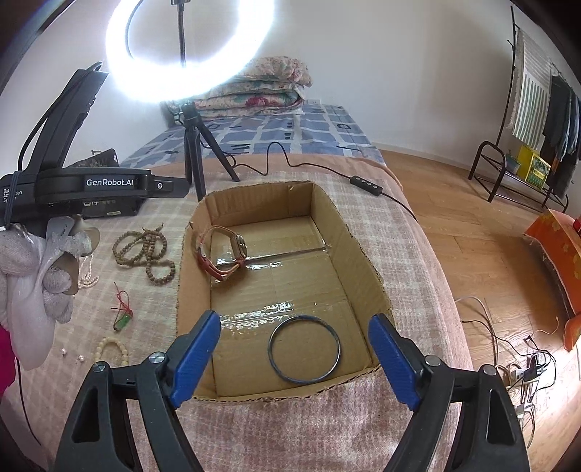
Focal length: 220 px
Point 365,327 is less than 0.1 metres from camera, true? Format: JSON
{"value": false}
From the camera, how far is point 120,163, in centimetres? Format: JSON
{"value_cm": 69.0}
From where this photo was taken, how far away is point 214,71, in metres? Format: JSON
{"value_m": 0.228}
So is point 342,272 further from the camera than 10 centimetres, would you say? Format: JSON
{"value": true}
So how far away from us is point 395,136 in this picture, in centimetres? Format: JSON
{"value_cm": 140.5}
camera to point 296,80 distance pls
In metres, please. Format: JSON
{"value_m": 0.808}
